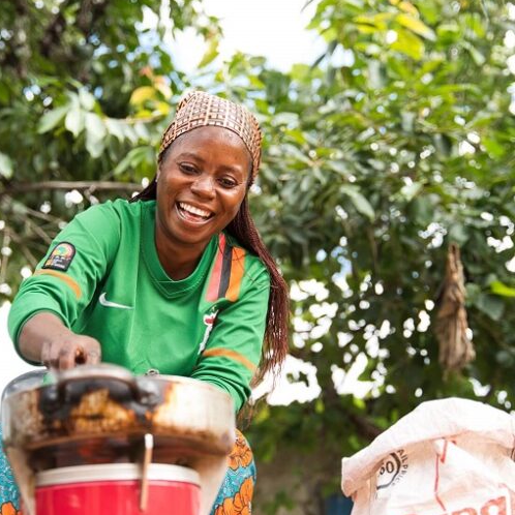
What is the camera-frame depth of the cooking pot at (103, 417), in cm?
134.6
